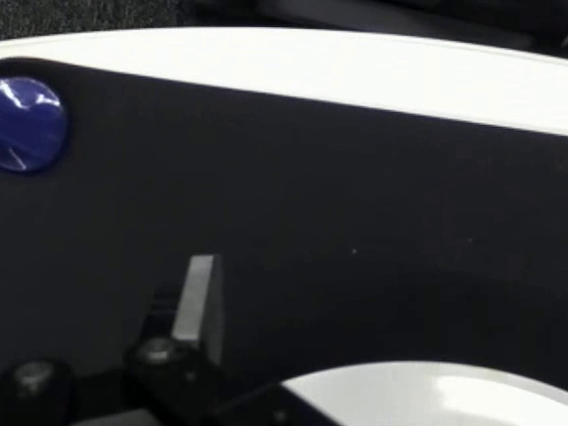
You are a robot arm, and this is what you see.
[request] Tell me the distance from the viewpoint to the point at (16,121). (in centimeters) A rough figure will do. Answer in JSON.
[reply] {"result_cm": 21}
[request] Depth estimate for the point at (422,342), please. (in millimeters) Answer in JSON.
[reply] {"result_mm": 229}
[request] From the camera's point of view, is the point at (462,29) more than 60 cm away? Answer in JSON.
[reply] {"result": true}
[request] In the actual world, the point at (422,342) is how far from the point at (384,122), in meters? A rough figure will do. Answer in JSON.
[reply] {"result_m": 0.07}
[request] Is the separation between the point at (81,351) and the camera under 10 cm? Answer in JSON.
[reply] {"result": false}
